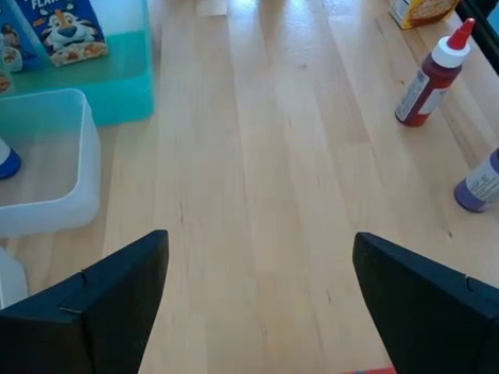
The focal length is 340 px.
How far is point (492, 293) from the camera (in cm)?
6.6
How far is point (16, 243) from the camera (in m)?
0.325
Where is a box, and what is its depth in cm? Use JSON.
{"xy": [419, 7], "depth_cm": 44.6}
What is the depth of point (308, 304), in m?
0.291
